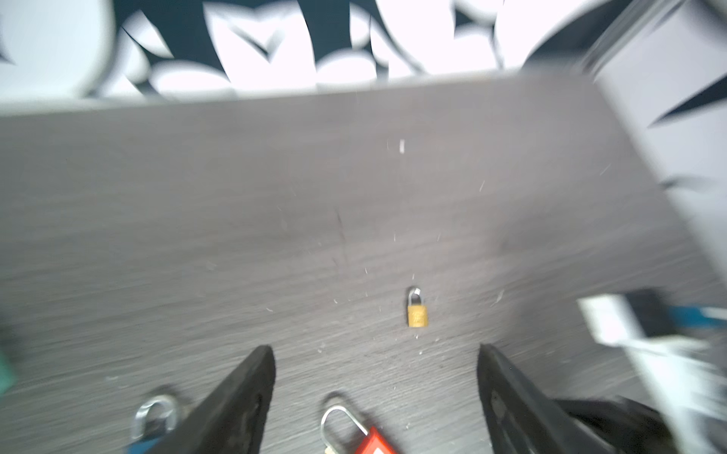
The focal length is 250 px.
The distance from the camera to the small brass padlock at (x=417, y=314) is 26.8 cm.
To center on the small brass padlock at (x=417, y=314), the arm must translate right.
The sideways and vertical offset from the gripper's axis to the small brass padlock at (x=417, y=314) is 4.9 cm to the right and 11.8 cm down.
